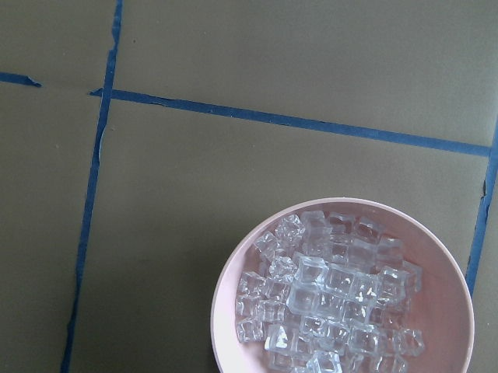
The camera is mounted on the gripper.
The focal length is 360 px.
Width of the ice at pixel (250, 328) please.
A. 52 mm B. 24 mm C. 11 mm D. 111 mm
B. 24 mm
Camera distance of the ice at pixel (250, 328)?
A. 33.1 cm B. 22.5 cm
A. 33.1 cm
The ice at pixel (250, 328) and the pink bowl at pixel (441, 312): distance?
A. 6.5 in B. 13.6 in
A. 6.5 in
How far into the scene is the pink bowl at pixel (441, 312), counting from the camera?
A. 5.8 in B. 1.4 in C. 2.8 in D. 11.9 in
D. 11.9 in
